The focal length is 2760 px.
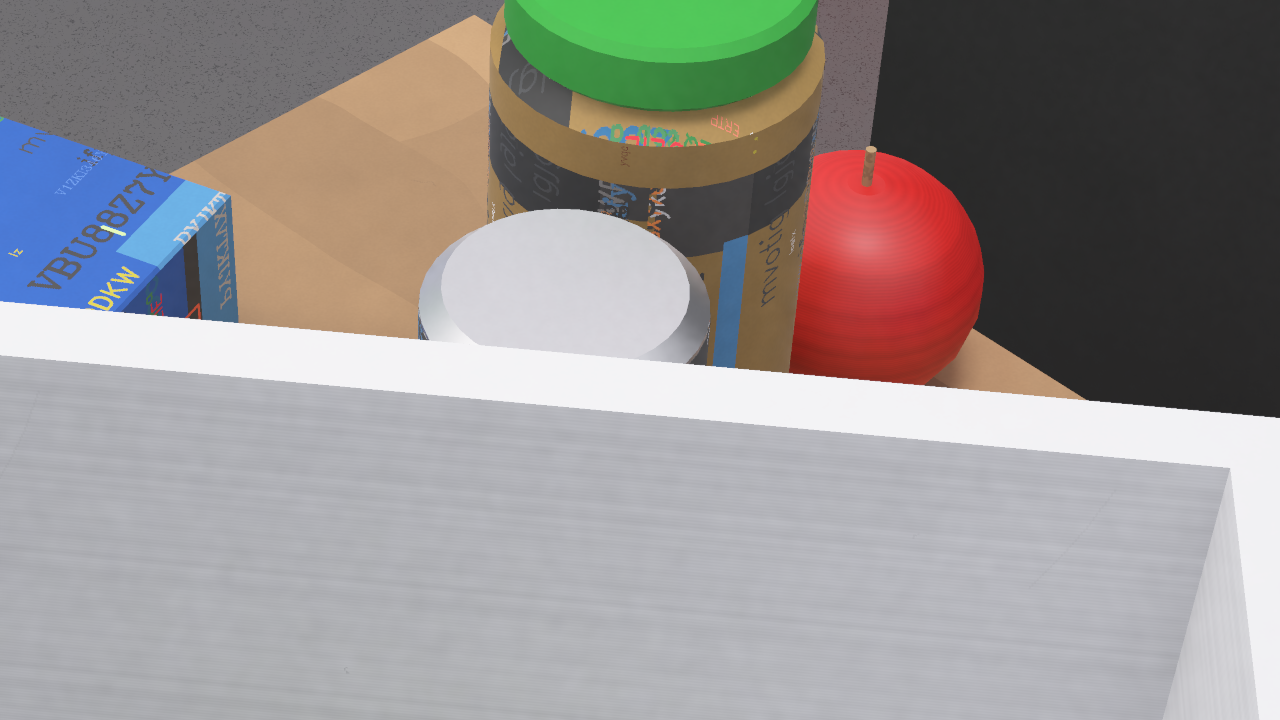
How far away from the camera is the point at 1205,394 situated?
963 mm

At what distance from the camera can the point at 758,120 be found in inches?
21.29

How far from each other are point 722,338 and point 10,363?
0.19 meters

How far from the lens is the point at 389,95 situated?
2.502 feet

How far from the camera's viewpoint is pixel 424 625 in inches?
18.02

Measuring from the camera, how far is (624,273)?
1.649 feet

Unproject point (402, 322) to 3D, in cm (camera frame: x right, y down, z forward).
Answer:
(-6.0, -0.9, 69.2)

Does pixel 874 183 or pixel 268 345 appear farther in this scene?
pixel 874 183

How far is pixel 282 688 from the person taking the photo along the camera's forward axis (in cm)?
47.1

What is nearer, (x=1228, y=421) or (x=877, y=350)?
(x=1228, y=421)

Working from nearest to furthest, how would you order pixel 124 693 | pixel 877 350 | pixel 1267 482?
pixel 1267 482 < pixel 124 693 < pixel 877 350

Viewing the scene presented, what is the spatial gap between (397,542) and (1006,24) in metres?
0.55

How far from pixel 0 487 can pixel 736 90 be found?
0.17 m

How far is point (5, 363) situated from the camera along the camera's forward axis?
42.6cm

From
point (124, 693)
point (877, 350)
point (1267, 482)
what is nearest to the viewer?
point (1267, 482)

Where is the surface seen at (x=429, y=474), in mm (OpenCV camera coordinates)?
(-33, 18, 434)

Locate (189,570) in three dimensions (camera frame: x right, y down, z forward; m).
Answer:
(-0.074, 0.035, 0.453)

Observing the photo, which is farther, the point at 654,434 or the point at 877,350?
the point at 877,350

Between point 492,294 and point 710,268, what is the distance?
75 millimetres

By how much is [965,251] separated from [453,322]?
19.7cm

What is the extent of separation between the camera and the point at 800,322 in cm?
64.5

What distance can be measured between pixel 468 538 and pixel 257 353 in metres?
0.05

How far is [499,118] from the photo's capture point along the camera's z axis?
0.56 meters
